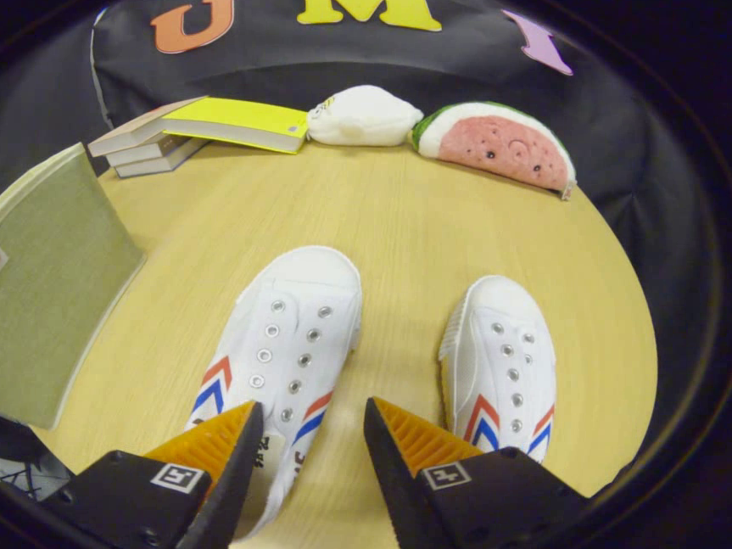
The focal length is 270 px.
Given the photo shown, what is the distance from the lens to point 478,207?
32.6cm

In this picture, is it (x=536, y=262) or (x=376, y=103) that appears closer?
(x=536, y=262)

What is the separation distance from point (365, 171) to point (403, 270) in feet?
0.704

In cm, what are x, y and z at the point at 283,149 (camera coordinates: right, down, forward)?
(-12.8, -24.7, 40.5)

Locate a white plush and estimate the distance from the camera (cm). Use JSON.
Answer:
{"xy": [363, 116], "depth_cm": 37.3}

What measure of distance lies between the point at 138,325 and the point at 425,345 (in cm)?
25.9

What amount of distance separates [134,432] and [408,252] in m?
0.311

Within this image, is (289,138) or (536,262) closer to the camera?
(536,262)

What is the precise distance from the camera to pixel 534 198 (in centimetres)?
36.3

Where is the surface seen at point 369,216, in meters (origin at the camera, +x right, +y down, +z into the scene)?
(0.005, -0.073, 0.298)

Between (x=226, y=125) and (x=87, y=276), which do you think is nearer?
(x=87, y=276)

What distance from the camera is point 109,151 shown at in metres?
0.274

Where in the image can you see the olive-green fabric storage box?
(26, 294)

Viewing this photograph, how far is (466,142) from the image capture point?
369 mm

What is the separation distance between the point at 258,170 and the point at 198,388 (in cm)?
36.8

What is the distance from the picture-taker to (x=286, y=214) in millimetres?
300

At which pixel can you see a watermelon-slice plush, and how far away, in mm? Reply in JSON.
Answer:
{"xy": [500, 146], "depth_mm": 352}

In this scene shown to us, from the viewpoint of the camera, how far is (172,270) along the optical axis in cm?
23.6

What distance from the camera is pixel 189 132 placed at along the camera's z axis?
33.4 cm

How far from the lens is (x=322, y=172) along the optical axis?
1.223 feet
